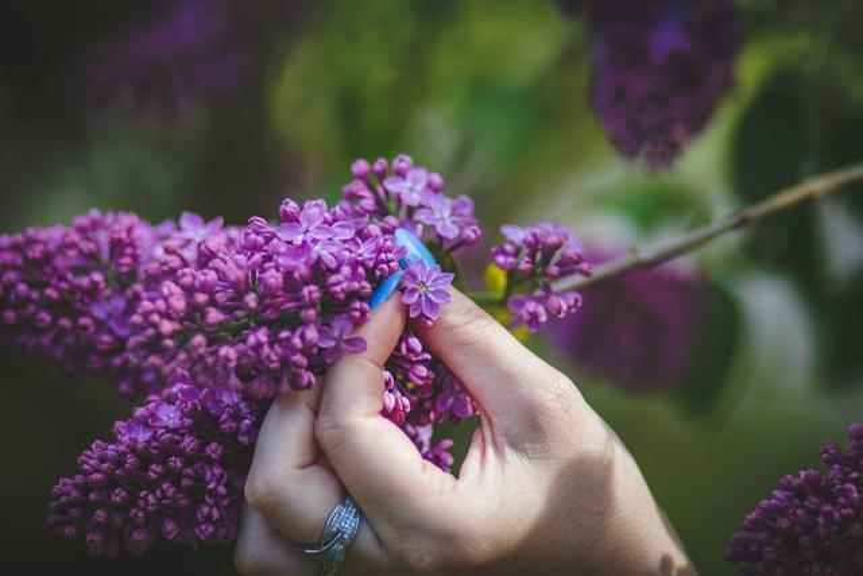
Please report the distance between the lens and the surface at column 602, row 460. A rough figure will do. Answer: The camera's distance to the surface at column 602, row 460 comes out to 33 cm.
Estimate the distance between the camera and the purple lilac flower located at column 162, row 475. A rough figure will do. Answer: Looking through the camera, the purple lilac flower located at column 162, row 475 is about 29 cm away.
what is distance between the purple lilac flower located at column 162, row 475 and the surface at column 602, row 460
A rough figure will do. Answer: The 3D distance between the purple lilac flower located at column 162, row 475 and the surface at column 602, row 460 comes to 11 cm.
